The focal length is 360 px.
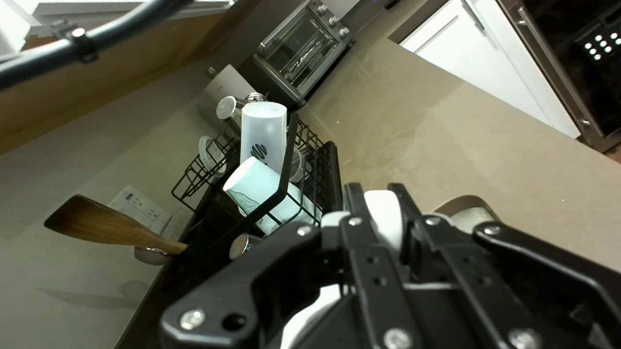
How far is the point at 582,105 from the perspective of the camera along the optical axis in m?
1.256

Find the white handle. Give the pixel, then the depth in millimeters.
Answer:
(384, 211), 144 millimeters

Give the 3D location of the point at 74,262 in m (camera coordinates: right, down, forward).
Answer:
(-0.384, 0.141, 0.575)

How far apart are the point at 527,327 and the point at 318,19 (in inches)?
59.99

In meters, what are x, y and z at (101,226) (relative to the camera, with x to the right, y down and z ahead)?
(-0.292, 0.070, 0.491)

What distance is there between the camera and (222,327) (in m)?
0.082

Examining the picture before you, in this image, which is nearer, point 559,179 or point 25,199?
point 559,179

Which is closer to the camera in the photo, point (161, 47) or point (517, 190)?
point (517, 190)

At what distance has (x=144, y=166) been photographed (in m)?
0.829

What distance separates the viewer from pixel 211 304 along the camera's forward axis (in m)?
0.087

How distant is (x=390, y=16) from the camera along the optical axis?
1.423 m

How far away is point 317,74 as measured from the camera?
1400mm

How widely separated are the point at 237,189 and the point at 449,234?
1.290ft

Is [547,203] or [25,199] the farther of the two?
[25,199]

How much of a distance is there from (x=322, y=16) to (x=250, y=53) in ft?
1.094

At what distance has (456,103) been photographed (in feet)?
1.741

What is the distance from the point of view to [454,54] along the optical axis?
48.82 inches

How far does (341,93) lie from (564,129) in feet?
2.964
